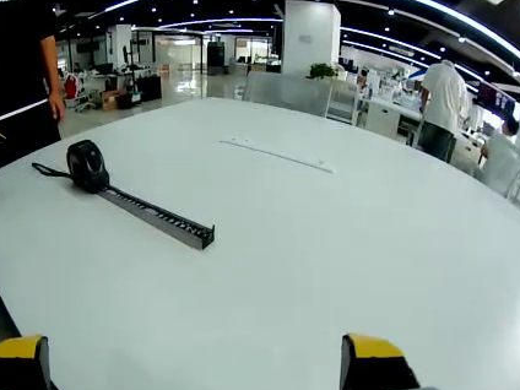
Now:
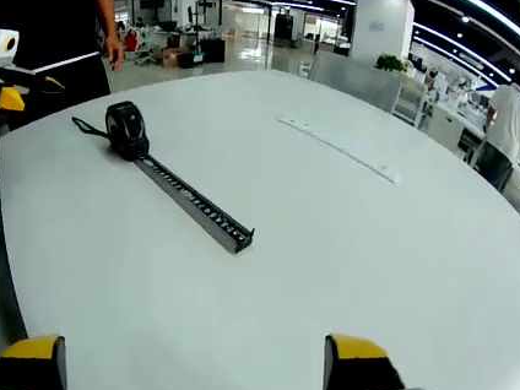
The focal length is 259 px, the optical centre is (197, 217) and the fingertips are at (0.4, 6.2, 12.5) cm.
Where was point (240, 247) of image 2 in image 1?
[206, 244]
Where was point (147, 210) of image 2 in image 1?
[117, 230]
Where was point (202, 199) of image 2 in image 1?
[165, 212]
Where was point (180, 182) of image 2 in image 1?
[143, 202]
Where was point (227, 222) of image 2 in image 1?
[190, 226]
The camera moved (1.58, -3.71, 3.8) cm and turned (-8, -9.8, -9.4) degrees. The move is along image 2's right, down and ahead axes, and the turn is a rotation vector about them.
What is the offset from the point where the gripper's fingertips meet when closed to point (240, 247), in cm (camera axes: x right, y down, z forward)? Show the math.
In image 1: (206, 244)
Lens distortion: small
Without the rotation = (206, 244) rotated by (8, 9.8, 9.4) degrees = (249, 213)
Disparity in y = 213 - 247 = -34 px
Pixels from centre = 213 - 217 = -4 px
Depth = (focal length * move down - pixels from centre * move ahead) / disparity = (259 * (-3.71) - (-4) * 3.8) / (-34) = (-960.89 - (-15.2)) / (-34) = -945.69 / (-34) = 27.8 cm
Right of the camera = (x - centre x) * depth / focal length = (240 - 197) * 27.8 / 259 = 4.6 cm
Down from the camera = (y - centre y) * depth / focal length = (247 - 217) * 27.8 / 259 = 3.2 cm
From the fingertips = (right, down, depth) - fingertips = (4.6, 3.2, 27.8) - (0.4, 6.2, 12.5) = (4.2, -3.0, 15.3) cm
Between the fingers? no
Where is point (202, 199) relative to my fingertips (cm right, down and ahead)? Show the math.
In image 1: (165, 212)
Lens distortion: small
Without the rotation = (165, 212) rotated by (8, 9.8, 9.4) degrees = (213, 174)
Disparity in y = 174 - 199 = -25 px
Pixels from centre = 174 - 217 = -43 px
Depth = (focal length * move down - pixels from centre * move ahead) / disparity = (259 * (-3.71) - (-43) * 3.8) / (-25) = (-960.89 - (-163.4)) / (-25) = -797.49 / (-25) = 31.9 cm
Right of the camera = (x - centre x) * depth / focal length = (202 - 197) * 31.9 / 259 = 0.6 cm
Down from the camera = (y - centre y) * depth / focal length = (199 - 217) * 31.9 / 259 = -2.2 cm
From the fingertips = (right, down, depth) - fingertips = (0.6, -2.2, 31.9) - (0.4, 6.2, 12.5) = (0.2, -8.4, 19.4) cm
Between the fingers? no
